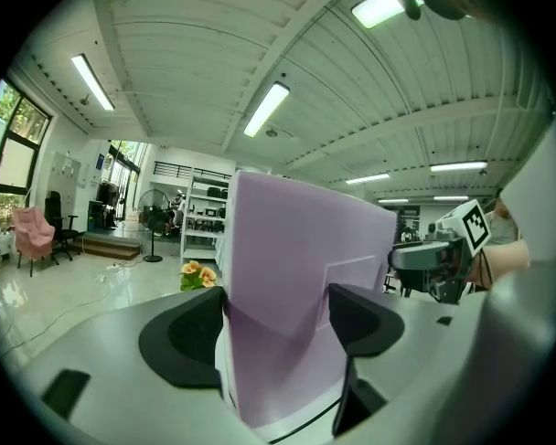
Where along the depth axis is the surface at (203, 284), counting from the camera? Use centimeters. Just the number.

31.8

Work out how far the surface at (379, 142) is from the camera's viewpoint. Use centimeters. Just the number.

217.0

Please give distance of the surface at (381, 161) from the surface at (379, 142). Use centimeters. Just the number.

87.1

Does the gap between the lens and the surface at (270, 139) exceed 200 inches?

No.

